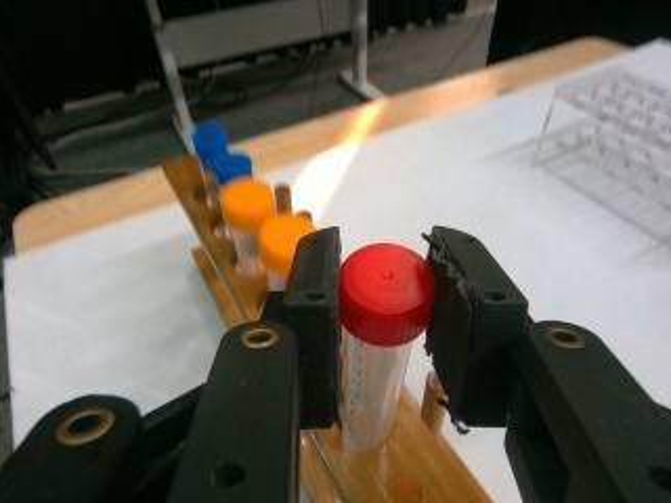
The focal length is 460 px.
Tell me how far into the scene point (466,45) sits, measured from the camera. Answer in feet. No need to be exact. 8 ft, roughly.
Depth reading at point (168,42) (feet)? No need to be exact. 5 ft or so.
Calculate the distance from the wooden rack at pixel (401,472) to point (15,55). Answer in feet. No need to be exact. Roughly 7 ft in a straight line.
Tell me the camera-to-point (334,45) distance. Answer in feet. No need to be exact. 8 ft, roughly.
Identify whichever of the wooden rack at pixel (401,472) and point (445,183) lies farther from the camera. Point (445,183), I'd say.
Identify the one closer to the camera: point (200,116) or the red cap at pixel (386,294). The red cap at pixel (386,294) sits closer.
